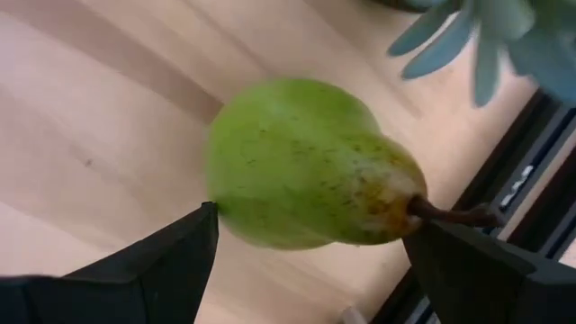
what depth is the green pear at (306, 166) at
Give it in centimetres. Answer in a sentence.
From the viewpoint of this photo, the green pear at (306, 166) is 8.6 centimetres away.
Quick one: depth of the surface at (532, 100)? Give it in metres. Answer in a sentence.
The surface at (532, 100) is at a depth of 0.176 metres.
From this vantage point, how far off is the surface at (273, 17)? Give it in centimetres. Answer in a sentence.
In camera coordinates, the surface at (273, 17) has a depth of 13.8 centimetres.
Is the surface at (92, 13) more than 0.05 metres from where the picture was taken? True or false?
True.
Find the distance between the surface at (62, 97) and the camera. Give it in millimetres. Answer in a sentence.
The surface at (62, 97) appears at a camera distance of 124 millimetres.
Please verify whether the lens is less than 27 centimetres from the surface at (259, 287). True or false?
True.
